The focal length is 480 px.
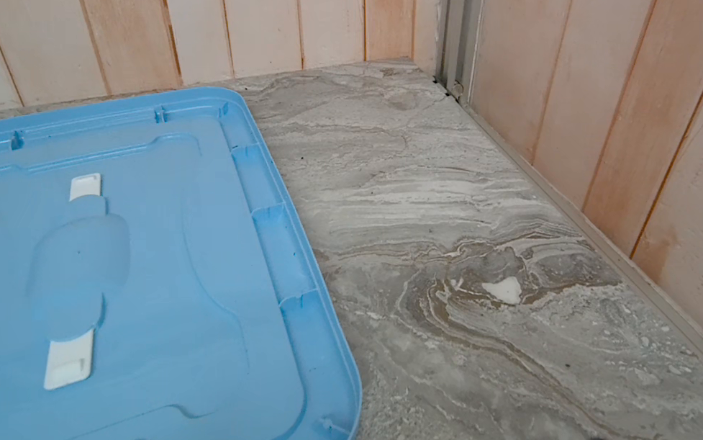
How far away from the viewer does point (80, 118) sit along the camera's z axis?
1.304ft

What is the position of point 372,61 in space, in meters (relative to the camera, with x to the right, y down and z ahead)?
(0.022, -0.160, 0.506)

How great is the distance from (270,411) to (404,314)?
0.083 metres

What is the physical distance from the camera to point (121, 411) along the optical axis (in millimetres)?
216

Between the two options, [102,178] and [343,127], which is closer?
[102,178]

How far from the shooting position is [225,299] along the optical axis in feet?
0.850

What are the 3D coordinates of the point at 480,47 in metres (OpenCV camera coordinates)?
(0.134, -0.170, 0.488)

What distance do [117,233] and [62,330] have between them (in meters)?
0.068

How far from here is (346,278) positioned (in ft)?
0.914

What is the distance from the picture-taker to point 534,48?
41.2cm

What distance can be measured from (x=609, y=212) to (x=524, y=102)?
0.128 metres

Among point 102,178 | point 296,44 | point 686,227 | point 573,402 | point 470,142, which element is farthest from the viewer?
point 296,44

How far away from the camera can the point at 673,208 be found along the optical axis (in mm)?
315

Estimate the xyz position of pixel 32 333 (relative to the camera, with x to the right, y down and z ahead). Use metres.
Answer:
(-0.158, 0.052, 0.248)

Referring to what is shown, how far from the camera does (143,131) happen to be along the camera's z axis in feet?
1.287

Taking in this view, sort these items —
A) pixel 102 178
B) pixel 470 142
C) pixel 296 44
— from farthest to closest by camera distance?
pixel 296 44 > pixel 470 142 > pixel 102 178

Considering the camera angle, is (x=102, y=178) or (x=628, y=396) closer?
(x=628, y=396)

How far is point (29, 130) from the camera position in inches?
15.30

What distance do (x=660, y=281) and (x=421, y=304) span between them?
0.636ft

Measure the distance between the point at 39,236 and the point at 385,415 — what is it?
233 mm

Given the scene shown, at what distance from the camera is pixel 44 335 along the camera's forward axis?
0.811 ft

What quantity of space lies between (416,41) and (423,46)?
0.011 metres

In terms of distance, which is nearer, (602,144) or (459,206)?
(459,206)
